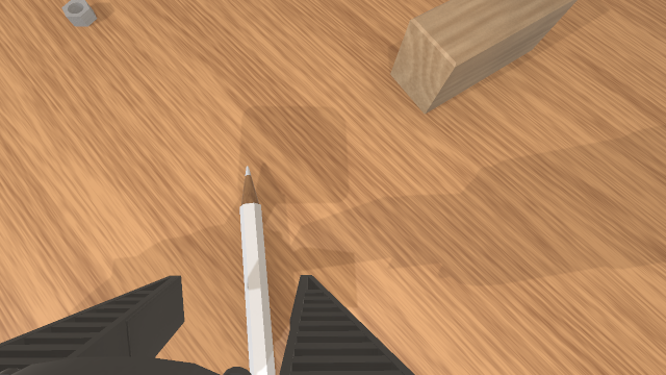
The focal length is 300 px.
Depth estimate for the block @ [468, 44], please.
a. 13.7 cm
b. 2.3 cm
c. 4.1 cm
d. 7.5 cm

a.

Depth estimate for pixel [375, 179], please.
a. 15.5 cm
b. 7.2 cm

a.

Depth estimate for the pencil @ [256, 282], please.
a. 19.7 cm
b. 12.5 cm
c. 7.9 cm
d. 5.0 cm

b.

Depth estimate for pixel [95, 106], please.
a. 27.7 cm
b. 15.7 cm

b.

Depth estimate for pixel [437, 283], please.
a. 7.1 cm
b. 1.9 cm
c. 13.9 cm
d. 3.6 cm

c.

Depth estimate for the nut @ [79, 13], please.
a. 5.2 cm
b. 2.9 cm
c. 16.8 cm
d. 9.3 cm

c.

